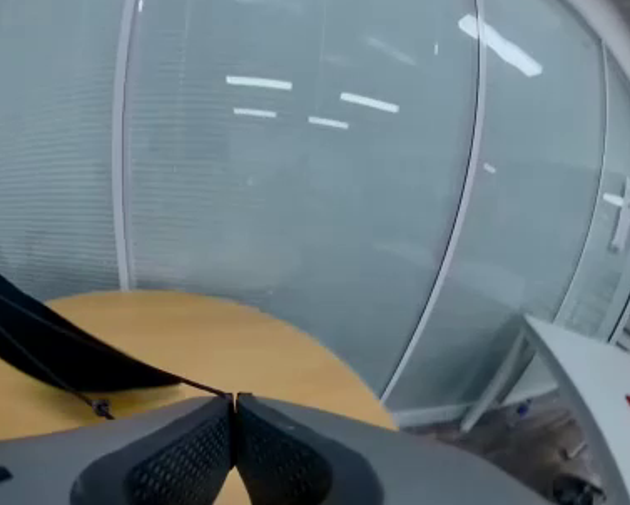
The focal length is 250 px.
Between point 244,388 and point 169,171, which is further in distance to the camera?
point 169,171

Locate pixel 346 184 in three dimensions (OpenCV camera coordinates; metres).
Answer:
(0.095, -0.193, 0.740)

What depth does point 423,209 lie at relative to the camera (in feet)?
2.72

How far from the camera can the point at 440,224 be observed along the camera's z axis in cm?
86.2

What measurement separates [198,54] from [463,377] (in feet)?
5.61

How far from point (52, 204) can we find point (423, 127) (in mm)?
1184

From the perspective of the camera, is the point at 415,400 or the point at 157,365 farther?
the point at 415,400

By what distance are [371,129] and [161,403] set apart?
0.83m

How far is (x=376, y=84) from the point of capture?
26.49 inches

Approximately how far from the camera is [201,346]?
497mm

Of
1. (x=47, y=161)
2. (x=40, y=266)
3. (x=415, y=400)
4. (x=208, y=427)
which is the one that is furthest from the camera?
(x=415, y=400)

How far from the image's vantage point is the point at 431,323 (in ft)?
3.29

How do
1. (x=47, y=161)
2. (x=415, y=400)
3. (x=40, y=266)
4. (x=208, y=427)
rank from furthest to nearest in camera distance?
1. (x=415, y=400)
2. (x=40, y=266)
3. (x=47, y=161)
4. (x=208, y=427)

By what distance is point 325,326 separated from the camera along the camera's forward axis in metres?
0.89

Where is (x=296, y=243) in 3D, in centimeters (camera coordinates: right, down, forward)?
(-5.3, -2.8, 75.9)

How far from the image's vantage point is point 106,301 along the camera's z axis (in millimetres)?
541

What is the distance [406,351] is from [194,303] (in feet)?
2.81

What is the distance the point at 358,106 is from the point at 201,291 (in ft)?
2.37

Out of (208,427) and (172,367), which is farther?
(172,367)

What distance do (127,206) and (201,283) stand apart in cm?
33.0

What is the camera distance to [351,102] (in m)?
0.67

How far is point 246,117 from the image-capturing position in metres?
0.61

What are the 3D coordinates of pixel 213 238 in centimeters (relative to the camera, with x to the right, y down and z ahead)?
(-29.2, -4.5, 68.9)
